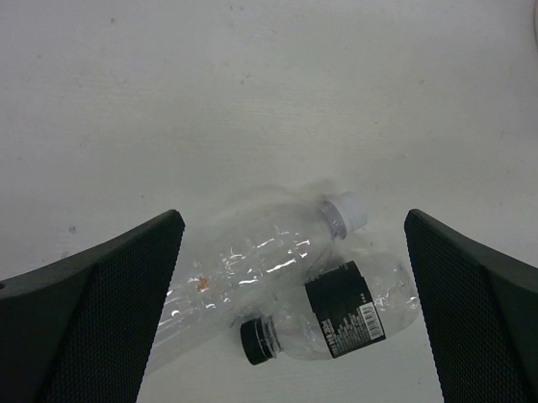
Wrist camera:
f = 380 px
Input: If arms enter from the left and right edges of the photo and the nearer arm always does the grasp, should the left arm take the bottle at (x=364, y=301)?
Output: no
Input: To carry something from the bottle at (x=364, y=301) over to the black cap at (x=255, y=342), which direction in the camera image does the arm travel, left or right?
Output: left
